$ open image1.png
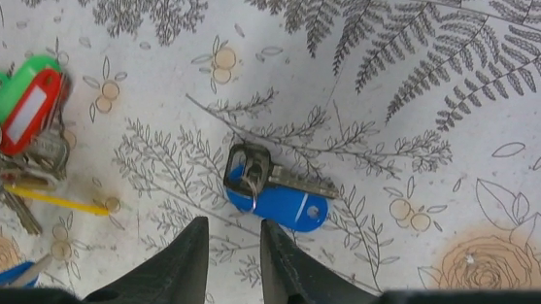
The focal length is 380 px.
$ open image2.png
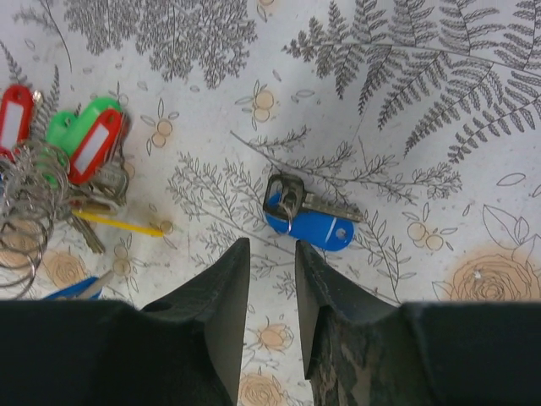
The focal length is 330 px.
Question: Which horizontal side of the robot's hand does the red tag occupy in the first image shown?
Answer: left

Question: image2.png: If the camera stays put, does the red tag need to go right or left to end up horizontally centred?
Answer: right

